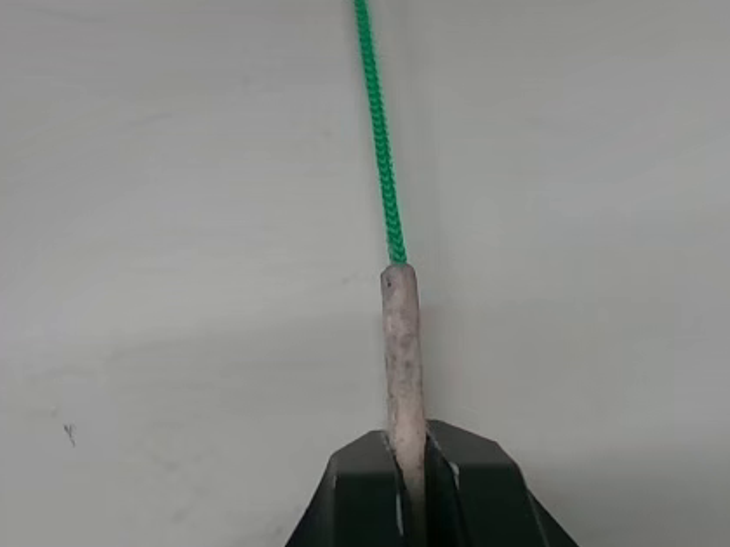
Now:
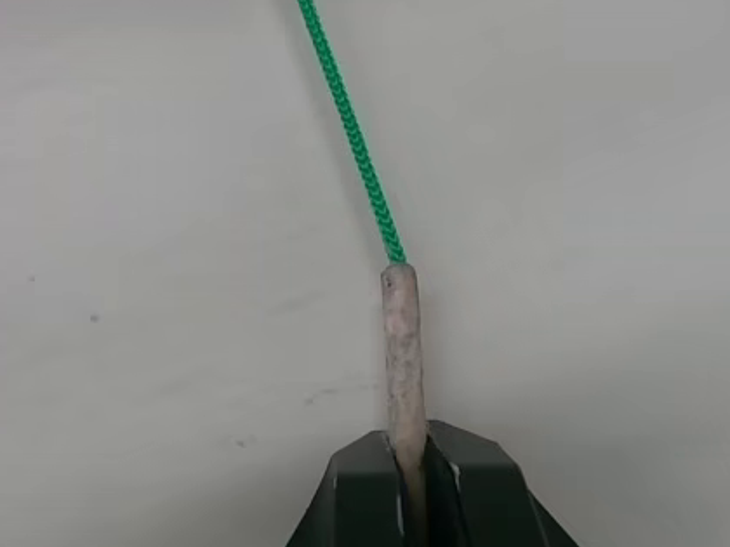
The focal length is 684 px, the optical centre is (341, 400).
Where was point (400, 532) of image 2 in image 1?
on the gripper
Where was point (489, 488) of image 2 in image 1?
on the gripper
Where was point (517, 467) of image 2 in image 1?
on the gripper
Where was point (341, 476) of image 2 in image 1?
on the gripper
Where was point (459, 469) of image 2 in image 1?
on the gripper
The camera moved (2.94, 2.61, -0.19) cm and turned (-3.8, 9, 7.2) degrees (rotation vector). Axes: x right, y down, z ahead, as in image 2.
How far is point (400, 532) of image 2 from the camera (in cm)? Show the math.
In image 1: it moves with the camera, so can't triangulate
Depth ~ 6.9 cm
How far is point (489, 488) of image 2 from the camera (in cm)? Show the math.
In image 1: it moves with the camera, so can't triangulate
Depth ~ 7.4 cm
